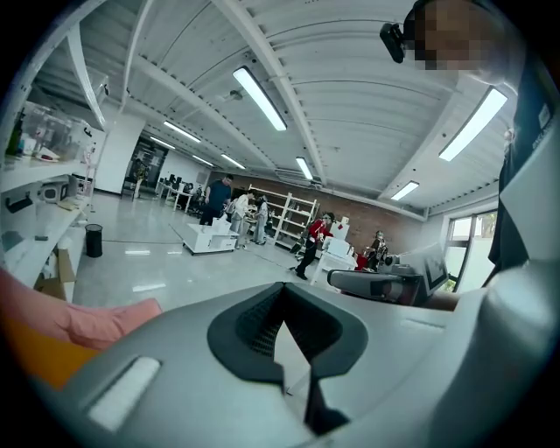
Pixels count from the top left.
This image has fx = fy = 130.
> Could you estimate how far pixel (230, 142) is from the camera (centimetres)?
367.7 centimetres
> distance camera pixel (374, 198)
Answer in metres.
3.902 metres
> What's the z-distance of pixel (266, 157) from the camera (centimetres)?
425.1 centimetres
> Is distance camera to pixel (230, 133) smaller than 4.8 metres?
yes
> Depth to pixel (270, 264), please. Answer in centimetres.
283.1 centimetres
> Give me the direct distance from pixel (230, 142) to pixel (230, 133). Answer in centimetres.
81.1 centimetres
